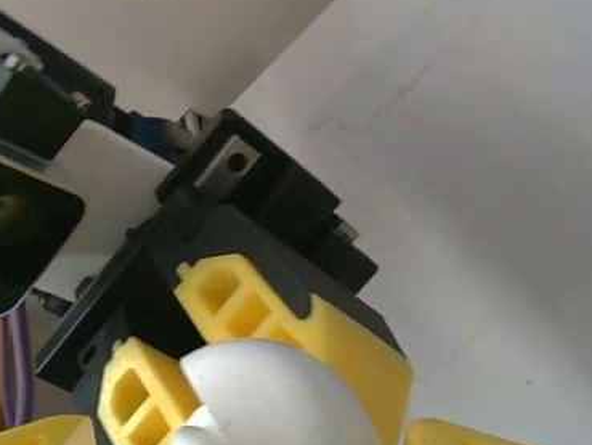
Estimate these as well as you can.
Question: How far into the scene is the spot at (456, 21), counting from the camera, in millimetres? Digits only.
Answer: 479

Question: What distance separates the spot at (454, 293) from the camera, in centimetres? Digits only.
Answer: 35.9

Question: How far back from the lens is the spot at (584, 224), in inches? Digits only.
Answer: 12.8

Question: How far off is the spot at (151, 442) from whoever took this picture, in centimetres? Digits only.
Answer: 14.3

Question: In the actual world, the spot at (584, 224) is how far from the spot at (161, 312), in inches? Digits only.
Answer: 9.3

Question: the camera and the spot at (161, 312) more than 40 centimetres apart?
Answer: Nope

